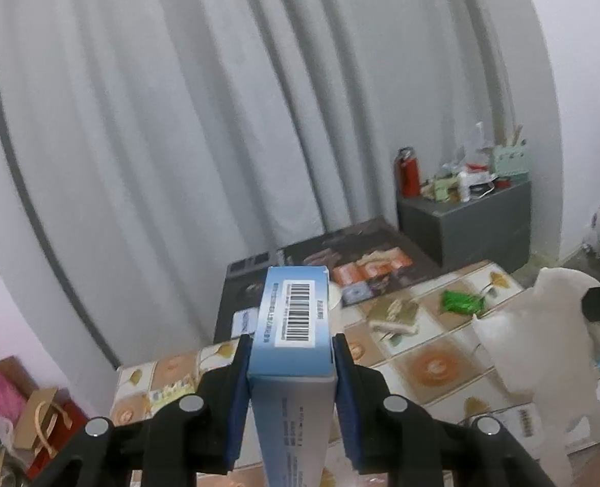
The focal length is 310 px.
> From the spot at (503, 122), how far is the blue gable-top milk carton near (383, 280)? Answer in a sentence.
I don't see any blue gable-top milk carton in this image.
